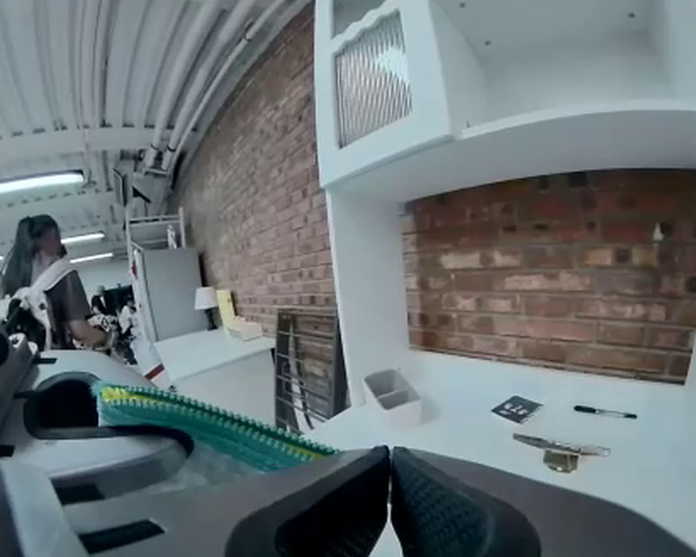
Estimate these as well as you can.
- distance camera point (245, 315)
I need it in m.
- I'd estimate 1.778 meters.
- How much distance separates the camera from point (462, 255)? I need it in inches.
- Looks like 25.4 inches.
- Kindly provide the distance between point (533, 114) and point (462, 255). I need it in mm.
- approx 427 millimeters
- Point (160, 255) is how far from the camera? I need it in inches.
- Its depth is about 83.3 inches.
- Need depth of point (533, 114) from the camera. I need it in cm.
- 25.5 centimeters.
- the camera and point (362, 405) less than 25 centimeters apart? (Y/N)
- N
